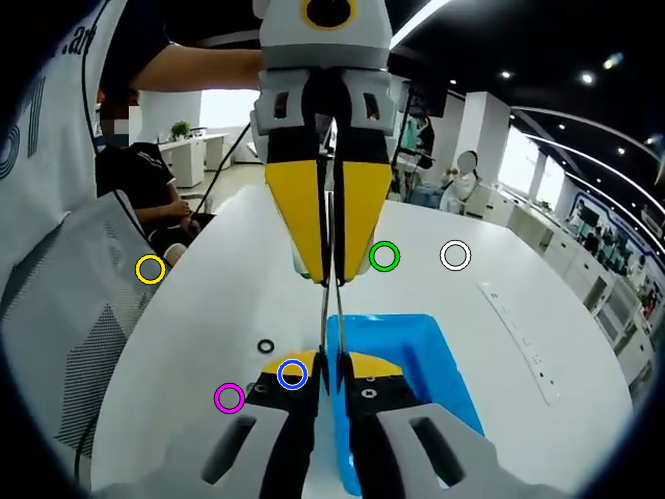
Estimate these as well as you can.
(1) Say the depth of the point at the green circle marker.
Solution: Approximately 42.3 centimeters
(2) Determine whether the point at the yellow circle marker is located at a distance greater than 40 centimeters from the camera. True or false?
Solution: False
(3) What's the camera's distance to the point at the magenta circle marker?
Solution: Approximately 15.8 centimeters
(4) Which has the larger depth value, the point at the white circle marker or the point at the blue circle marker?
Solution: The point at the white circle marker
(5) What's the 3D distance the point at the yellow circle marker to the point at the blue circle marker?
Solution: Approximately 31.7 centimeters
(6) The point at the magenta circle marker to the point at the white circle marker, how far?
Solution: Approximately 52.6 centimeters
